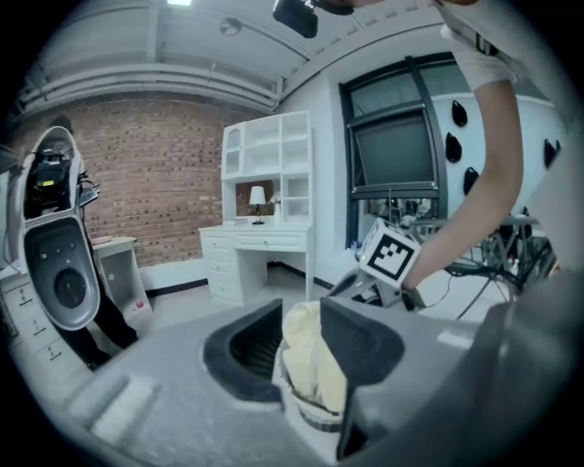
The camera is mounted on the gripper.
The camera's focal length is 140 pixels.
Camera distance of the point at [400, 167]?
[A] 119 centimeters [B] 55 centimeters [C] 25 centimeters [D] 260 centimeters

A

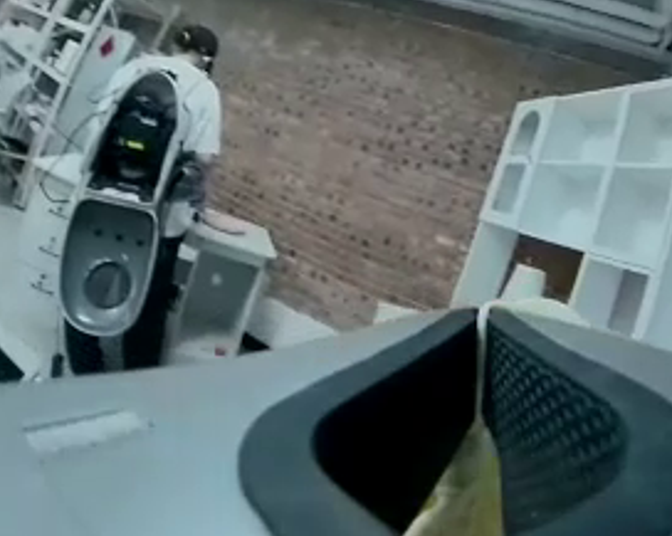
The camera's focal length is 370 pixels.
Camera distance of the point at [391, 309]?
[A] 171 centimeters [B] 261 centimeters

A

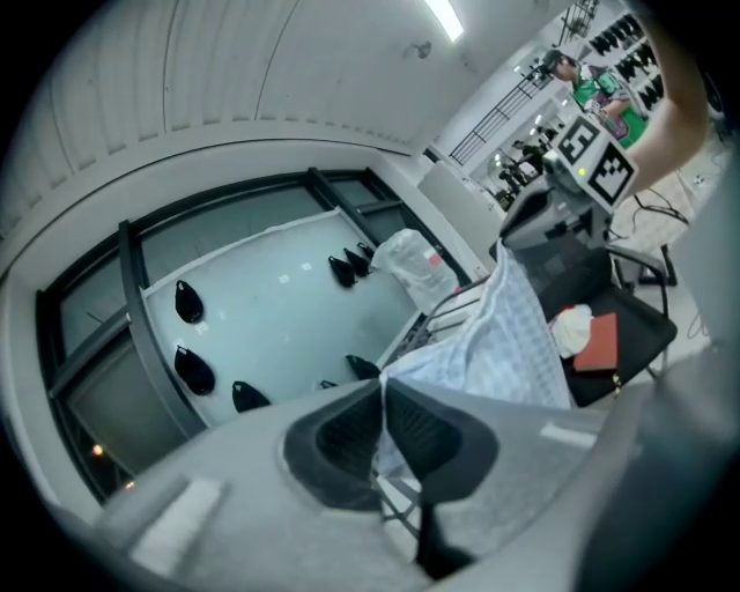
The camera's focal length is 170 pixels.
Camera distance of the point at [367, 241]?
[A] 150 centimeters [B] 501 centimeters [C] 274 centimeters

A

